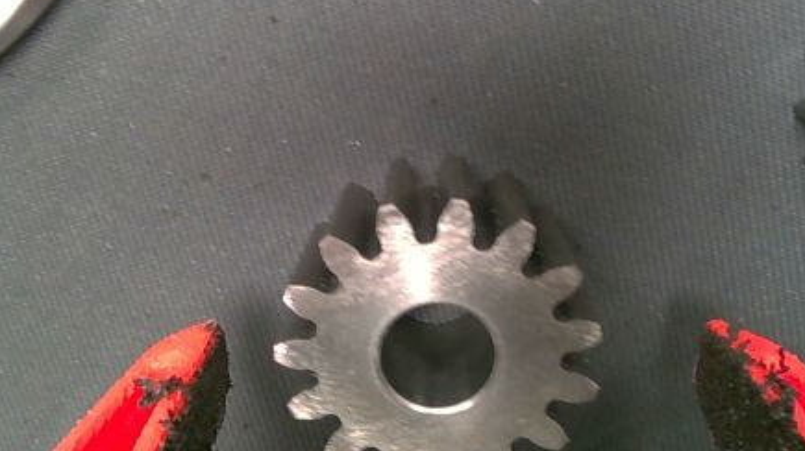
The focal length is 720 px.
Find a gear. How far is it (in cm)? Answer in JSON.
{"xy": [459, 244], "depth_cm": 8.8}
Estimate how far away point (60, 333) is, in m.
0.120
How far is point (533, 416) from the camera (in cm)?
9.3
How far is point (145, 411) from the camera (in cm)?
7.8
